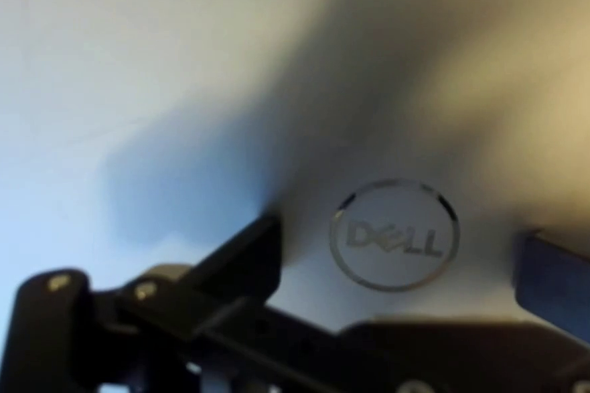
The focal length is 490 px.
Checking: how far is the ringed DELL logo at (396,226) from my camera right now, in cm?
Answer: ~15.1 cm
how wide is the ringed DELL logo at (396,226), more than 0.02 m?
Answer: Yes
